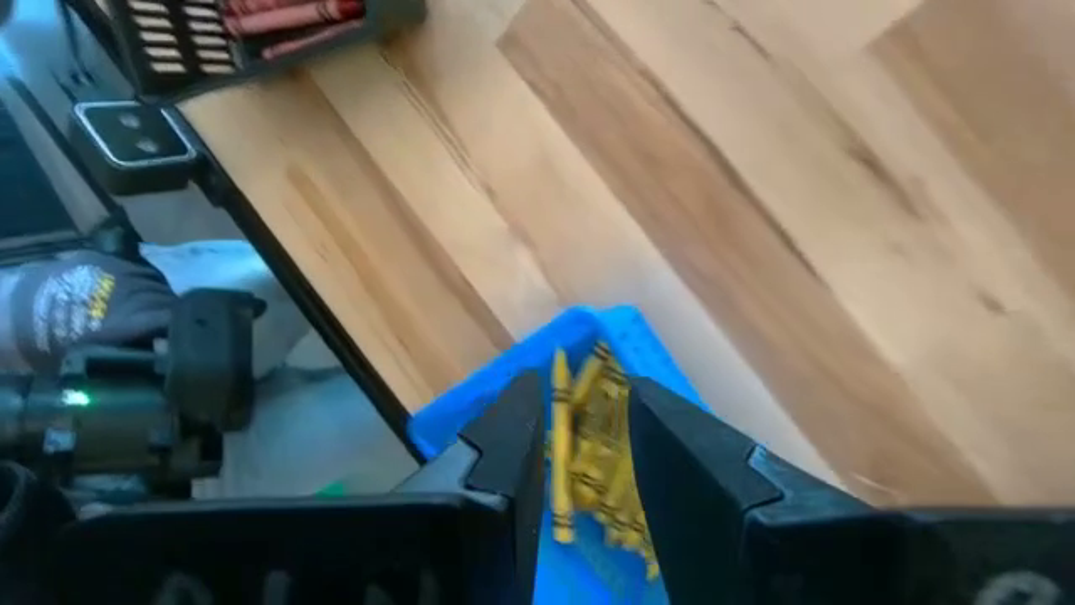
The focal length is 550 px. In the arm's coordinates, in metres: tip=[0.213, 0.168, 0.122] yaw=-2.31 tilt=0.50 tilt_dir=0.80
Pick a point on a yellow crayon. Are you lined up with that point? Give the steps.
Yellow crayon: pixel (561, 375)
Where the gripper would land: (732, 253)
Offset right in the image ~ -0.067 m
Offset up in the image ~ -0.064 m
Image right, in the arm's axes = (cos(yaw), sin(yaw)) = (cos(-2.31), sin(-2.31)) = (-0.674, -0.739)
Image up, in the arm's axes = (-sin(yaw), cos(yaw)) = (0.739, -0.674)
Move = offset right * image right + offset up * image up = -0.067 * (-0.674, -0.739) + (-0.064) * (0.739, -0.674) = (-0.002, 0.093) m
New position = tip + move = (0.213, 0.168) + (-0.002, 0.093) = (0.211, 0.261) m
Length of the move = sqrt((-0.002)**2 + 0.093**2) = 0.093 m
Lined up (within 0.02 m)? 0.093 >= 0.02, so no
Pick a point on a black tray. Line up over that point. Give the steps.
Black tray: pixel (162, 86)
Where the gripper would land: (732, 253)
Offset right in the image ~ -0.264 m
Offset up in the image ~ 0.065 m
Image right, in the arm's axes = (cos(yaw), sin(yaw)) = (cos(-2.31), sin(-2.31)) = (-0.674, -0.739)
Image up, in the arm's axes = (-sin(yaw), cos(yaw)) = (0.739, -0.674)
Move = offset right * image right + offset up * image up = -0.264 * (-0.674, -0.739) + 0.065 * (0.739, -0.674) = (0.226, 0.151) m
New position = tip + move = (0.213, 0.168) + (0.226, 0.151) = (0.439, 0.319) m
Length of the move = sqrt(0.226**2 + 0.151**2) = 0.272 m
Lined up to begin with (within 0.02 m)? 0.272 >= 0.02, so no
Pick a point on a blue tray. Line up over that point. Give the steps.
Blue tray: pixel (592, 572)
Where the gripper would land: (732, 253)
Offset right in the image ~ -0.043 m
Offset up in the image ~ -0.158 m
Image right, in the arm's axes = (cos(yaw), sin(yaw)) = (cos(-2.31), sin(-2.31)) = (-0.674, -0.739)
Image up, in the arm's axes = (-sin(yaw), cos(yaw)) = (0.739, -0.674)
Move = offset right * image right + offset up * image up = -0.043 * (-0.674, -0.739) + (-0.158) * (0.739, -0.674) = (-0.088, 0.138) m
New position = tip + move = (0.213, 0.168) + (-0.088, 0.138) = (0.125, 0.306) m
Length of the move = sqrt((-0.088)**2 + 0.138**2) = 0.164 m
Lined up to begin with (within 0.02 m)? 0.164 >= 0.02, so no
